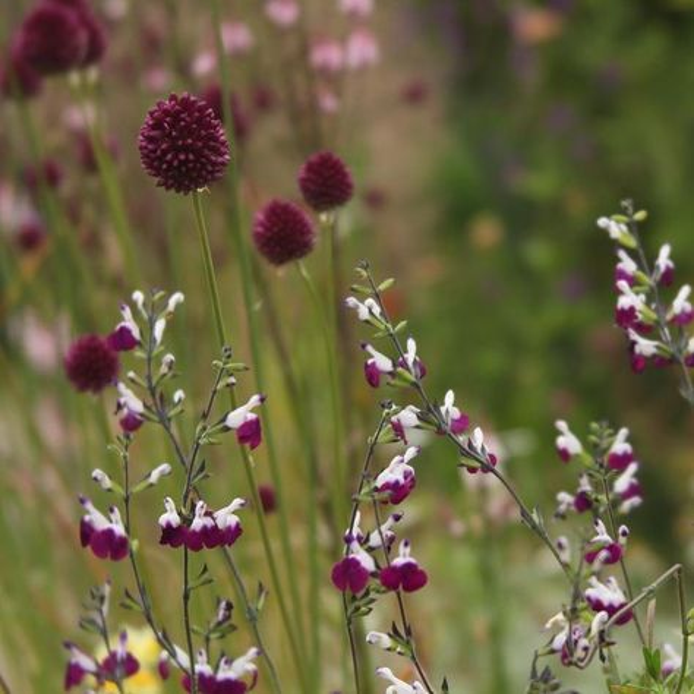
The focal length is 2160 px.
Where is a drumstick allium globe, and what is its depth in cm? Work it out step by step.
Location: (183, 144)
Opposite edges: (169, 97), (198, 189)
Apparent span = sqrt((198 - 169)**2 + (189 - 97)**2) = 96 px
True span ~ 2.6 cm
Depth = focal length * true span / apparent span = 2160 * 2.6 / 96 = 58.5 cm
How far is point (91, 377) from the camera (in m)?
0.74
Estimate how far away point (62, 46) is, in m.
0.85
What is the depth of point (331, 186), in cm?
72.2
